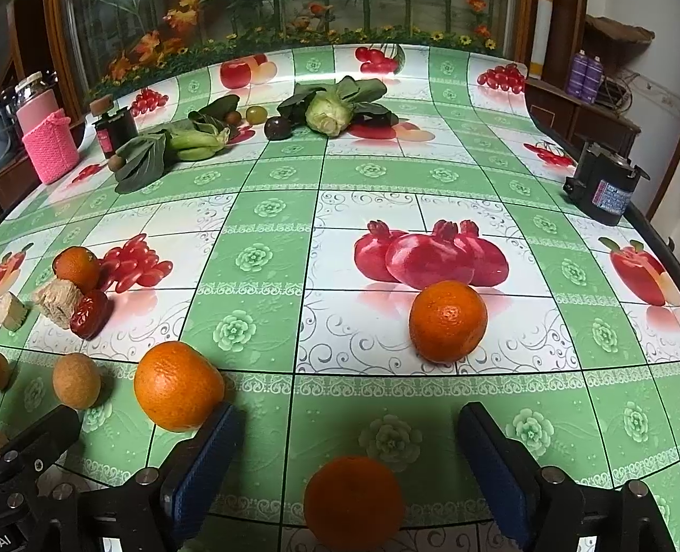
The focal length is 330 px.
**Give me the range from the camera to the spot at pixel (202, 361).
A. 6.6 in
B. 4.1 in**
B

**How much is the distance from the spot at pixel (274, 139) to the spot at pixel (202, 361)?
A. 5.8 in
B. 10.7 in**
B

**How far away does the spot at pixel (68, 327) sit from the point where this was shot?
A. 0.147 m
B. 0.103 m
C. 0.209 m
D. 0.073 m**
A

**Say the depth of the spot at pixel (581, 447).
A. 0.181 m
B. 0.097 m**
B

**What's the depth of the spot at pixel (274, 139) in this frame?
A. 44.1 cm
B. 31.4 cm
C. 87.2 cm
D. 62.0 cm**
B

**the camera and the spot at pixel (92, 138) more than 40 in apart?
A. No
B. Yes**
A

